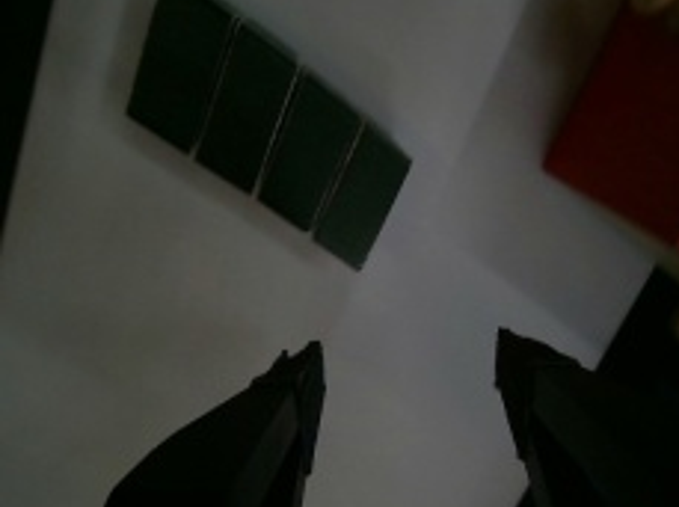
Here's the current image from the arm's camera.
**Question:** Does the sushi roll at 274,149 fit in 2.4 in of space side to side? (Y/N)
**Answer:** Y

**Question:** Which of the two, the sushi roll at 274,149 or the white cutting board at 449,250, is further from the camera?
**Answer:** The white cutting board, it's more distant.

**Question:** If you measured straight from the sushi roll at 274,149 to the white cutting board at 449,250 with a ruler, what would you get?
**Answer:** Straight line: 9 cm.

